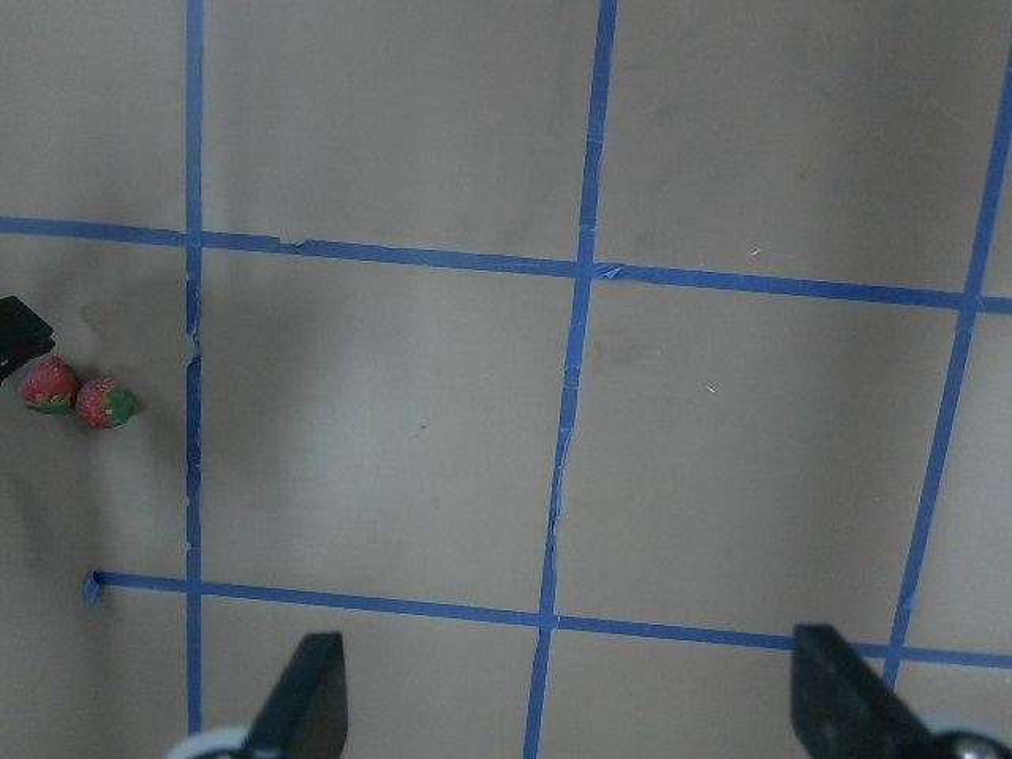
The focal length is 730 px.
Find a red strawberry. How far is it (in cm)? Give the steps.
Location: (51, 386)
Edges: (33, 410), (72, 371)
Size in pixels = √((72 - 33)² + (410 - 371)²) = 55 px
True size ≈ 3.3 cm
Depth = focal length · true size / size in pixels = 730 · 3.3 / 55 = 43.8 cm
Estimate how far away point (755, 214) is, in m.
0.443
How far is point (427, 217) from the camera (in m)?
0.452
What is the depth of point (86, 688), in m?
0.529
